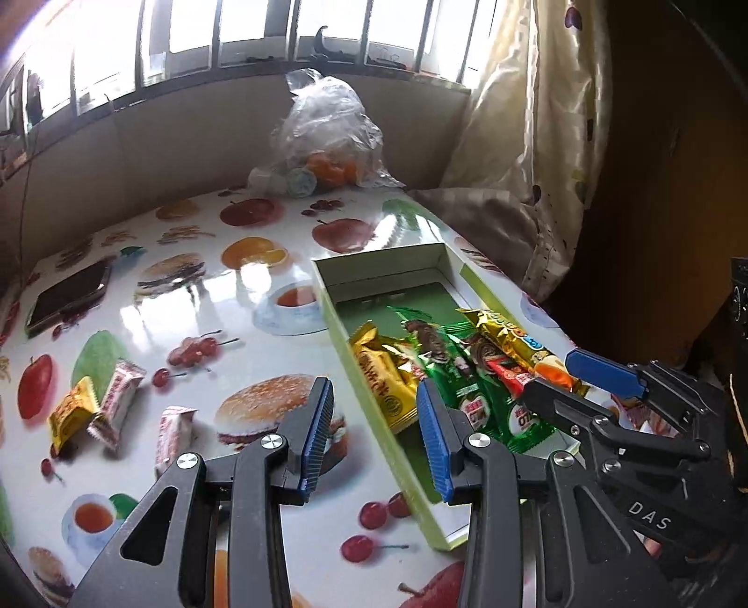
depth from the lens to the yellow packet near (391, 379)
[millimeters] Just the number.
188
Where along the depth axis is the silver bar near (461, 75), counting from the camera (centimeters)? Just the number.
50.7
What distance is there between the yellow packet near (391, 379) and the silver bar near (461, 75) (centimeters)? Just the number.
74.5
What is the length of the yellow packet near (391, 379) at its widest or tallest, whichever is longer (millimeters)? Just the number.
80
